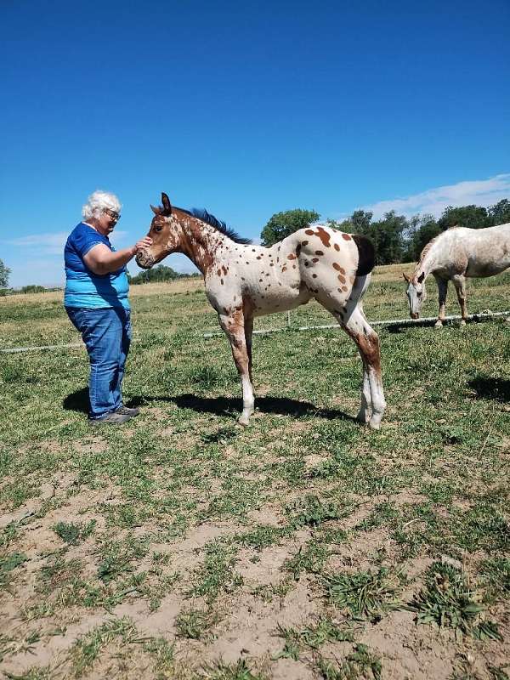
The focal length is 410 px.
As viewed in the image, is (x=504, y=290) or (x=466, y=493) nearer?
(x=466, y=493)

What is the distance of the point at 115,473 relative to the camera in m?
3.97

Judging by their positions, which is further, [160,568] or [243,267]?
[243,267]

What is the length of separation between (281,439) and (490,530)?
2163mm

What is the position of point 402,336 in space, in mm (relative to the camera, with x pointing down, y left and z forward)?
(-82, -3166, 8875)

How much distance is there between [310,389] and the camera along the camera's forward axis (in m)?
6.00

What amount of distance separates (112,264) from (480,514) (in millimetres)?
4379

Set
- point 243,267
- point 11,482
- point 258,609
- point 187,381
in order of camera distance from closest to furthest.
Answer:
point 258,609
point 11,482
point 243,267
point 187,381

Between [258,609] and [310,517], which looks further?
[310,517]

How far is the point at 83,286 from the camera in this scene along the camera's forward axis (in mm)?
5105

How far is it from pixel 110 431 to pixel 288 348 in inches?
178

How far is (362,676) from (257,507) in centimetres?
149

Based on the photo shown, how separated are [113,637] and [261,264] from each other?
361cm

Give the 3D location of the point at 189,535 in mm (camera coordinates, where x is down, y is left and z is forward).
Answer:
(1409, 470, 2986)

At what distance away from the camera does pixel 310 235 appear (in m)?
4.34

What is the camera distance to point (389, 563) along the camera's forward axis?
2.52 metres

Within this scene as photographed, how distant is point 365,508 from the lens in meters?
3.11

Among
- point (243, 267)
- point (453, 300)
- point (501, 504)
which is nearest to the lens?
point (501, 504)

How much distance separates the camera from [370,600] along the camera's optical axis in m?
2.23

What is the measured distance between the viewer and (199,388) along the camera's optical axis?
6625 millimetres

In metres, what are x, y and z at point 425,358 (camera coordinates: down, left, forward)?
(0.30, -2.78, 6.73)

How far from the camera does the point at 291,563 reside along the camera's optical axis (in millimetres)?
2572

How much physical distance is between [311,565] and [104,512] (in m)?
1.78
